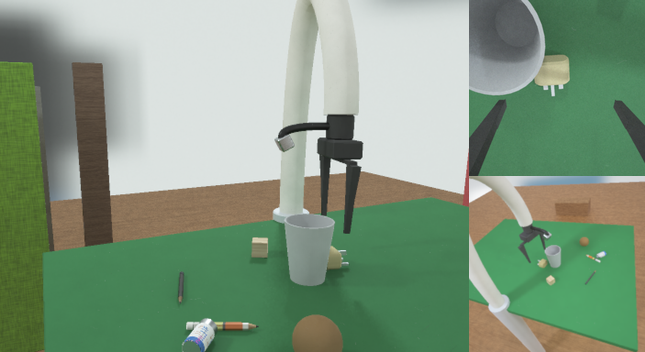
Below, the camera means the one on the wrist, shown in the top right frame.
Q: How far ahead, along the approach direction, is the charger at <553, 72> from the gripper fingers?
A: Still 1.7 inches.
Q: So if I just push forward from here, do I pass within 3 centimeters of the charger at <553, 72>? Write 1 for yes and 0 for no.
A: 1
